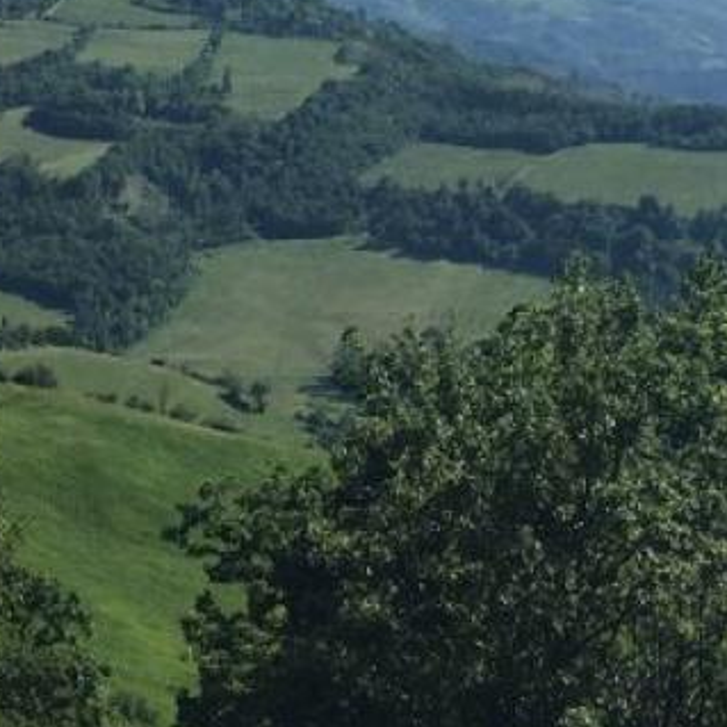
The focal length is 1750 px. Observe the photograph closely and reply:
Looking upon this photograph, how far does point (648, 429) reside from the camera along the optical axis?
1713 inches

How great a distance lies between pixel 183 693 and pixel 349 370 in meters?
11.8

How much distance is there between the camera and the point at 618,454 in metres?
43.1

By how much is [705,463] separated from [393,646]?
363 inches

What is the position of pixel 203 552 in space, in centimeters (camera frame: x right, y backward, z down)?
(-474, -5159, 563)

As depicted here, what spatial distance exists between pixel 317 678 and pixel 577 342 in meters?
11.0

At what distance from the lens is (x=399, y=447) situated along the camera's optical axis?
46.0 m

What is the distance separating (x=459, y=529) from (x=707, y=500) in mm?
6273

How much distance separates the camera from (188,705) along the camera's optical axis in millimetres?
49576

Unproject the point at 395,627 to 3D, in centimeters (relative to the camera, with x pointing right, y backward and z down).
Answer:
(77, -4242, 644)

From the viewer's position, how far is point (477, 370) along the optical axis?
46.8 m

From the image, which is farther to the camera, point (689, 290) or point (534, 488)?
point (689, 290)

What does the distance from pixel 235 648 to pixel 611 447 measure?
12.5 metres

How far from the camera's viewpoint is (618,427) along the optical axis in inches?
1694

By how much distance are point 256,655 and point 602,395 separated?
12122 mm

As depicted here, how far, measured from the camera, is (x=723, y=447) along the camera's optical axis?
146ft

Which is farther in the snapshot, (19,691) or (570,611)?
(19,691)

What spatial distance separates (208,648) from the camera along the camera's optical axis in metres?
49.2

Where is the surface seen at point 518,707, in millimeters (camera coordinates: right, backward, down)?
(3749, -42400, 8353)

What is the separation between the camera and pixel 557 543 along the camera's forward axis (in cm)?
4272
